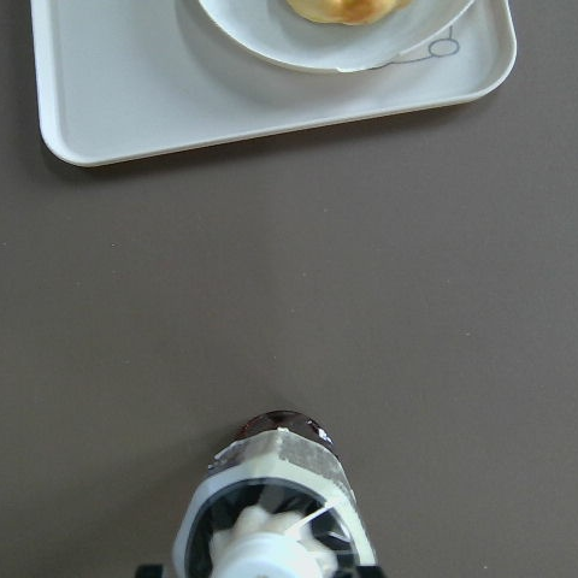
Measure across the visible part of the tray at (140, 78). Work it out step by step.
Actual size: about 30.3 cm
Edges: (37, 83), (501, 83)
Apparent size = 501 - 37 = 464 px
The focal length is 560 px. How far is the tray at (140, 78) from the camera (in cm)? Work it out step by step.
Depth = focal length * actual size / apparent size = 560 * 30.3 / 464 = 36.6 cm
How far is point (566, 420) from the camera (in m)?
0.320
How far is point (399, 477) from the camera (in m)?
0.330
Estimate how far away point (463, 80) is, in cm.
35.2
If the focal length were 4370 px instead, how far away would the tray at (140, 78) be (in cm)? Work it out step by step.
Depth = focal length * actual size / apparent size = 4370 * 30.3 / 464 = 285.4 cm
